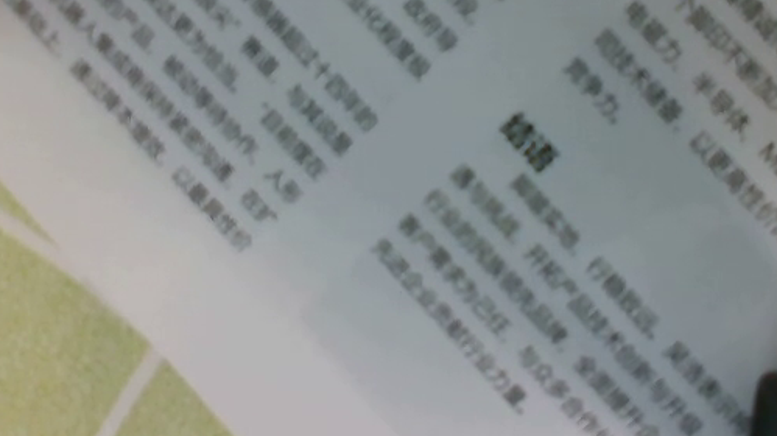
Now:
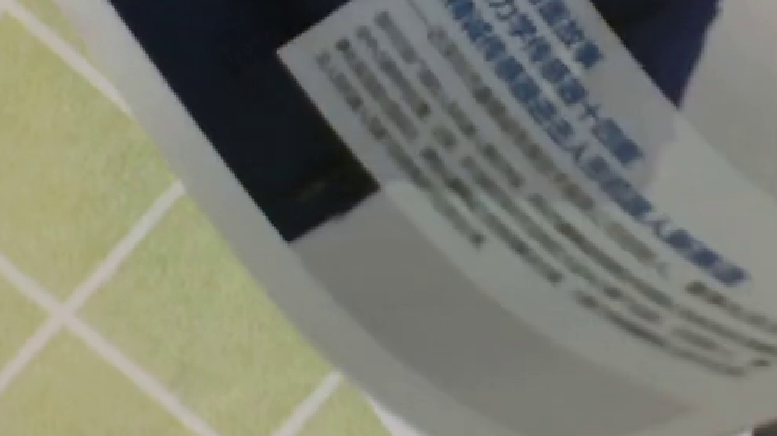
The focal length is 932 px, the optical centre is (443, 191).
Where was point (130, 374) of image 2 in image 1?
out of view
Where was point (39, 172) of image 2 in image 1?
out of view
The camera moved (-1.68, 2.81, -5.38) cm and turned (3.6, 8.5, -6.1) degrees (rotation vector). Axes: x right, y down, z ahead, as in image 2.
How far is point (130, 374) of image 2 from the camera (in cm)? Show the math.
Same point in image 1: out of view, so can't triangulate
Depth ≈ 19.2 cm
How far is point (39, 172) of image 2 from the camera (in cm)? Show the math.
Same point in image 1: out of view, so can't triangulate
Depth ≈ 18.9 cm
